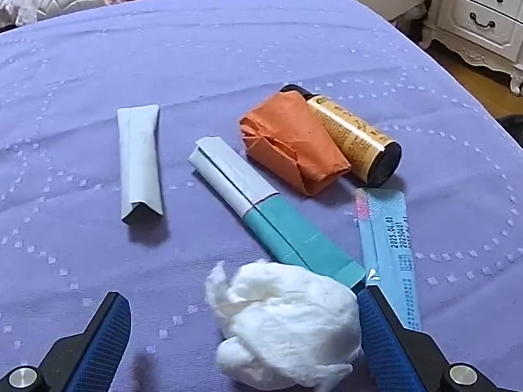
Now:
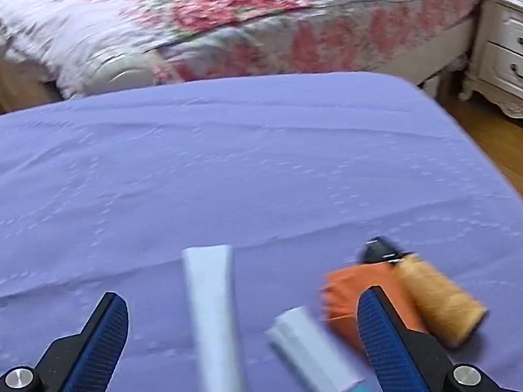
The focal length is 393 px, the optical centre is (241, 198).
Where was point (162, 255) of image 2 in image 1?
[99, 116]
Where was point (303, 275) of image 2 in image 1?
[228, 120]
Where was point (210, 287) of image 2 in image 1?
[138, 129]
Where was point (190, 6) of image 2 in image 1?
out of view
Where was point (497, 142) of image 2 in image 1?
hidden
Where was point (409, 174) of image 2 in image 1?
[336, 51]
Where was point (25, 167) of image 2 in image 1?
out of view
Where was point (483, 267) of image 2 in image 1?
[411, 118]
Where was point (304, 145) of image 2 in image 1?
[237, 34]
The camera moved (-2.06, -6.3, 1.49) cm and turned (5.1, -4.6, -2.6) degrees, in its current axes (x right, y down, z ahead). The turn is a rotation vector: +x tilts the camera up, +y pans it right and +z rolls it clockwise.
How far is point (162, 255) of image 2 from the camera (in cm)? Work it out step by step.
In image 1: (99, 116)
Lens distortion: too large to triangulate
Depth ≈ 21.2 cm
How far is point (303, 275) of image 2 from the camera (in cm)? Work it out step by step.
In image 1: (228, 120)
Lens distortion: small
Corrected for the turn = (228, 120) rotated by (-5.1, 4.6, 2.6) degrees = (262, 156)
Disparity in y = 156 − 275 = -119 px
Pixels from centre = 156 − 198 = -42 px
Depth = (focal length × move down − pixels from centre × move ahead) ÷ disparity = (393 × (-6.3) − (-42) × 1.49) ÷ (-119) = (-2475.9 − (-62.58)) ÷ (-119) = -2413.32 ÷ (-119) = 20.3 cm
